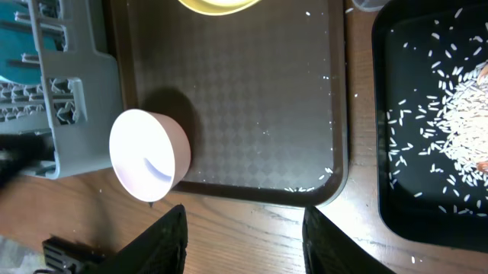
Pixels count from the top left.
The alignment correction needed for the light blue bowl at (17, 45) in the gripper frame is 292 millimetres to the left and 46 millimetres up.
Depth-wise, along the approach, the black tray at (239, 72) lies in front of the fingers by 213 millimetres.
Measured along the approach axis, the fingertips are short of the light blue bowl by 264 millimetres.
